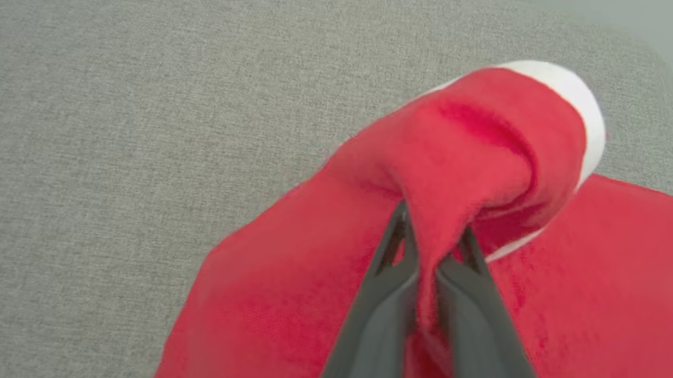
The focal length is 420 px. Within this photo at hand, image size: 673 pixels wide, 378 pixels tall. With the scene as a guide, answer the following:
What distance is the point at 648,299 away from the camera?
21.6 centimetres

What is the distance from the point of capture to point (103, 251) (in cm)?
24.7

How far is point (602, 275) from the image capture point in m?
0.22

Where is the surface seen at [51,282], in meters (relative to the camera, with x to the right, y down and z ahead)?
(-0.144, 0.048, 0.242)

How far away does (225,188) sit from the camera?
0.856 feet

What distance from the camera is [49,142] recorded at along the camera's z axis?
271 mm

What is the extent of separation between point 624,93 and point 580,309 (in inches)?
8.09

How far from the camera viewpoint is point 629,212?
9.46 inches

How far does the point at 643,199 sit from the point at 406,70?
18.5 centimetres

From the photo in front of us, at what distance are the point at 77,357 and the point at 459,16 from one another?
33.6cm

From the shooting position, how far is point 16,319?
0.24 m

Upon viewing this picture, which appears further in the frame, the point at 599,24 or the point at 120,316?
the point at 599,24

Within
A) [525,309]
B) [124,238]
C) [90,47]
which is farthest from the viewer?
[90,47]

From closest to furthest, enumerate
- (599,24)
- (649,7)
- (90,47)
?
(90,47), (599,24), (649,7)

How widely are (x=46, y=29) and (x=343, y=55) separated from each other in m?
0.20

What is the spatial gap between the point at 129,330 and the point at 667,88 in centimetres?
43.3

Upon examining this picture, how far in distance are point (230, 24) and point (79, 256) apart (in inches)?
7.01

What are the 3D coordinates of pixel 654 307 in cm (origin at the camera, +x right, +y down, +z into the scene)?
(18.1, 6.9, 21.4)

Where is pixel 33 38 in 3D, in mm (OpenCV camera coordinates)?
(-196, -99, 304)

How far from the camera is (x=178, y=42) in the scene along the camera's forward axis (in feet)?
1.00

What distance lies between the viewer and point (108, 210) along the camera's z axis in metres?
0.26

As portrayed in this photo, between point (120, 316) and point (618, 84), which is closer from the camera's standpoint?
point (120, 316)

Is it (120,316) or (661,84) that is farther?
(661,84)
